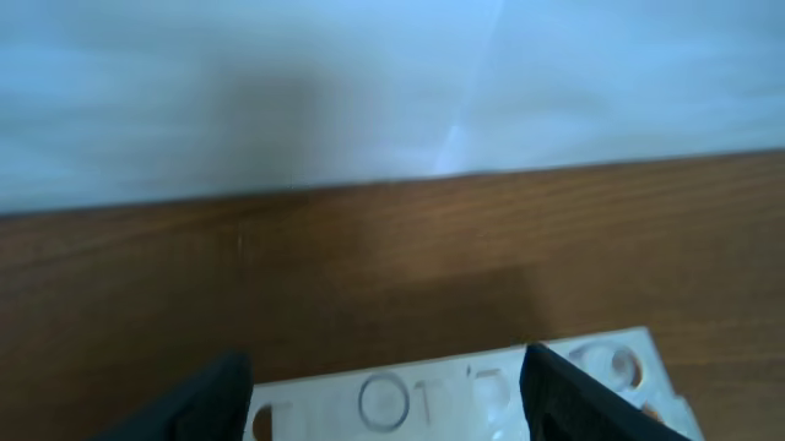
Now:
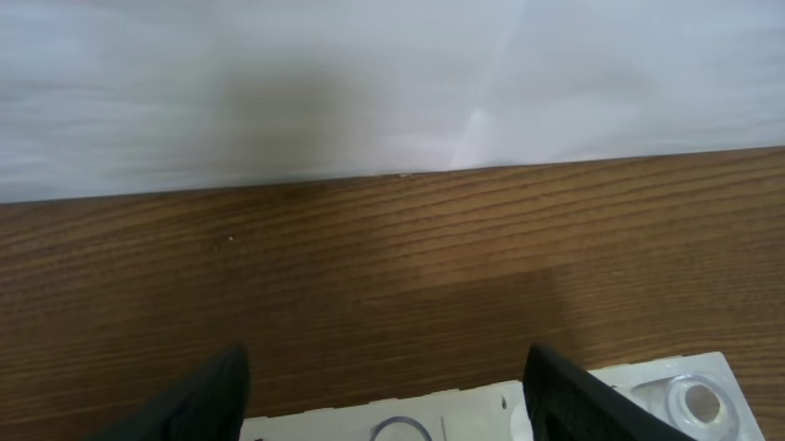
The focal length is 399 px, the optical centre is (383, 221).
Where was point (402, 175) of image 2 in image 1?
[391, 183]
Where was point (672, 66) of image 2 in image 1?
[623, 88]
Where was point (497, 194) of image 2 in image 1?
[475, 198]
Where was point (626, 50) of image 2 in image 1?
[581, 76]
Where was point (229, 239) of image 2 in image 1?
[238, 242]
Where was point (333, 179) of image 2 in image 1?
[328, 187]
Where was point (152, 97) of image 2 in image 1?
[172, 121]
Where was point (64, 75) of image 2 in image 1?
[99, 104]
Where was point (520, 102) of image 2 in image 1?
[492, 119]
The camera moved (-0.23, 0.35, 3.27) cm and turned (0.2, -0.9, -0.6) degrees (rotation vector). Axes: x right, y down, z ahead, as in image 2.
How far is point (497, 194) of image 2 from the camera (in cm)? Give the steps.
Same point in image 1: (475, 198)
Lens distortion: small
Without the rotation = (475, 198) rotated by (-0.2, 0.9, 0.6) degrees = (482, 200)
Shift in x = 482 − 497 = -15 px
Pixels from centre = 482 − 383 = 99 px
Depth = (focal length × move right − pixels from centre × move ahead) ÷ shift = (399 × (-0.23) − 99 × 3.27) ÷ (-15) = (-91.77 − 323.73) ÷ (-15) = -415.5 ÷ (-15) = 27.7 cm
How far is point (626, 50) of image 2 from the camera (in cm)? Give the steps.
Same point in image 1: (581, 76)
Lens distortion: small
Without the rotation = (581, 76) rotated by (-0.2, 0.9, 0.6) degrees = (590, 79)
Shift in x = 590 − 626 = -36 px
Pixels from centre = 590 − 383 = 207 px
Depth = (focal length × move right − pixels from centre × move ahead) ÷ shift = (399 × (-0.23) − 207 × 3.27) ÷ (-36) = (-91.77 − 676.89) ÷ (-36) = -768.66 ÷ (-36) = 21.4 cm
